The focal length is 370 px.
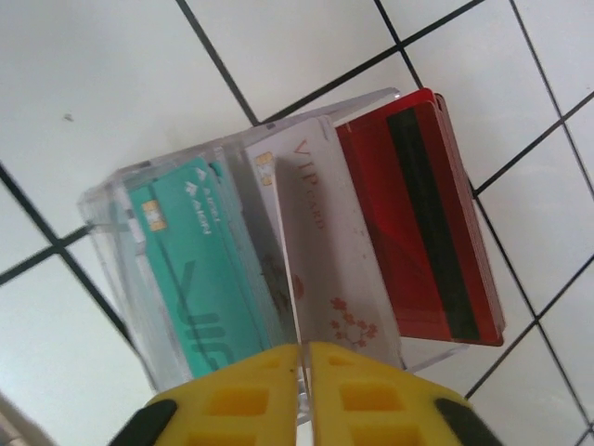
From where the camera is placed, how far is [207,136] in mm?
167

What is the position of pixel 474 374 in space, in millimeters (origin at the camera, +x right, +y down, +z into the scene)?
(110, 91, 225)

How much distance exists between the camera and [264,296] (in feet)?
0.399

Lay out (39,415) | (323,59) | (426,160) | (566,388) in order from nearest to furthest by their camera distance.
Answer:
1. (426,160)
2. (39,415)
3. (323,59)
4. (566,388)

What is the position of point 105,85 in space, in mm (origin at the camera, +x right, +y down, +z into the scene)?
(-80, -59, 152)

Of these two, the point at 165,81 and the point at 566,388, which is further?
the point at 566,388

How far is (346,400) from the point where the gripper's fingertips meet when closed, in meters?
0.024

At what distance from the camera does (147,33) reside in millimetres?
159

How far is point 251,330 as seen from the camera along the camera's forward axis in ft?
0.407

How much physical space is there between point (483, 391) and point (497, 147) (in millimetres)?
154

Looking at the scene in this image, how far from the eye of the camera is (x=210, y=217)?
0.392 ft

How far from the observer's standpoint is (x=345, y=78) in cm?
19.4

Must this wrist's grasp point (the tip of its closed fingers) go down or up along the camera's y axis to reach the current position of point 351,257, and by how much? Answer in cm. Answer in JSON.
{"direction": "up", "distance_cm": 2.4}

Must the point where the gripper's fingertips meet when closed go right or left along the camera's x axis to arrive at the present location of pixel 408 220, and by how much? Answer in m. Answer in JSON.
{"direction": "right", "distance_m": 0.039}

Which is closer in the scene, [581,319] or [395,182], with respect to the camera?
[395,182]

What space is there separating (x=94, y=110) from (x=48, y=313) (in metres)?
0.084

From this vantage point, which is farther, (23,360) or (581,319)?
(581,319)

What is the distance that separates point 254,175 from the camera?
5.01 inches

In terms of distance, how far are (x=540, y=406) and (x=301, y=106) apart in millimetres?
252

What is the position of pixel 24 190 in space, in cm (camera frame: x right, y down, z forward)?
(-10.6, -1.4, 14.2)

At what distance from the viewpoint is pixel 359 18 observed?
0.197 meters

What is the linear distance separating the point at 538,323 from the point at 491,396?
60mm

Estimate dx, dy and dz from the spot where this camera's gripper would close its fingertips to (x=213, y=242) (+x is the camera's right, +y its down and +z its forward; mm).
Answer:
(-29, -29, 28)

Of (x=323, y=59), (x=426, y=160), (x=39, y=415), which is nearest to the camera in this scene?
(x=426, y=160)

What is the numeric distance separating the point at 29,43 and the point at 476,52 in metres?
0.237

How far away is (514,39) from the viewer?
0.787ft

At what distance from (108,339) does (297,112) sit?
134 mm
